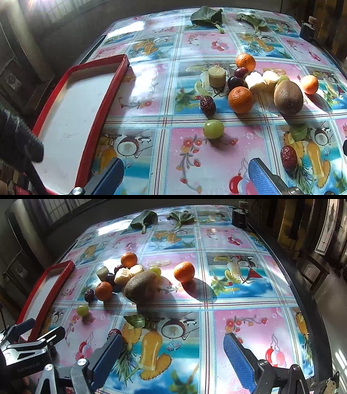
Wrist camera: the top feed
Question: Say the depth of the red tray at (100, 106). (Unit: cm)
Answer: 19.9 cm

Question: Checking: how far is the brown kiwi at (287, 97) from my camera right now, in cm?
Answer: 16.7 cm

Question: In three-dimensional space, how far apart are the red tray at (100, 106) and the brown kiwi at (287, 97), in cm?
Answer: 26.7 cm

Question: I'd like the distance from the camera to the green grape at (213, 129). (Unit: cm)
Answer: 17.3 cm

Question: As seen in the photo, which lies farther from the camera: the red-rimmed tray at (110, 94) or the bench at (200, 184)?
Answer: the red-rimmed tray

